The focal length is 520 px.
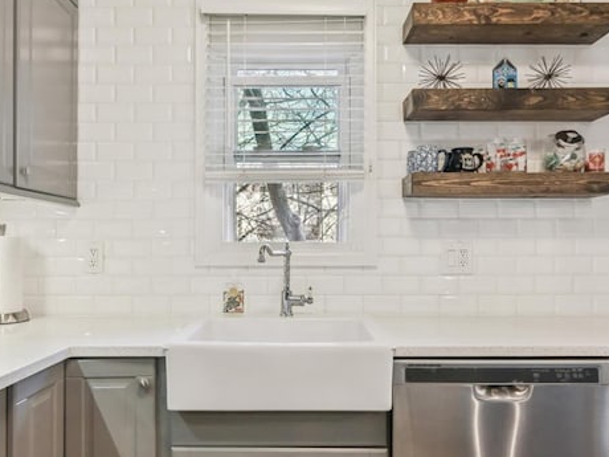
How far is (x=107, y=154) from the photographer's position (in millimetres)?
2196

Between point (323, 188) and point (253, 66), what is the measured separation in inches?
23.9

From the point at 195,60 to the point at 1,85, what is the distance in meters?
0.83

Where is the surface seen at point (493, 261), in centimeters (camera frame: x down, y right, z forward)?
(14, 81, 226)

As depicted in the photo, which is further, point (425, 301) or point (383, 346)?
point (425, 301)

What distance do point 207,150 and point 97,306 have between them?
2.68 ft

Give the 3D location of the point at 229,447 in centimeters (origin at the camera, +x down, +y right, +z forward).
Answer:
(66, -23, 154)

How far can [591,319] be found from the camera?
214 centimetres

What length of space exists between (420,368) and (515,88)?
1.25m

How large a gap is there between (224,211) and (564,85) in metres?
1.56

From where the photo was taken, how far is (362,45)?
225 cm

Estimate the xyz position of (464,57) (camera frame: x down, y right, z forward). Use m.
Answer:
(-0.73, 0.68, 2.29)

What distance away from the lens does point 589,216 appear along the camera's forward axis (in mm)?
2285

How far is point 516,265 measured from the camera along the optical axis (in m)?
2.26

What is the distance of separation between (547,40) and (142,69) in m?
1.71

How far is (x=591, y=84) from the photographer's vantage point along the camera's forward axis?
2.31m

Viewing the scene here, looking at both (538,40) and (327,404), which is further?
(538,40)

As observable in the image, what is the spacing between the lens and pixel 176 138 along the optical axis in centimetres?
221

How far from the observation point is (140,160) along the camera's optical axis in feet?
7.23

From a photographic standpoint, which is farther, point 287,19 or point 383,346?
point 287,19

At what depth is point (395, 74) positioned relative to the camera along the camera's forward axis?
2265 millimetres
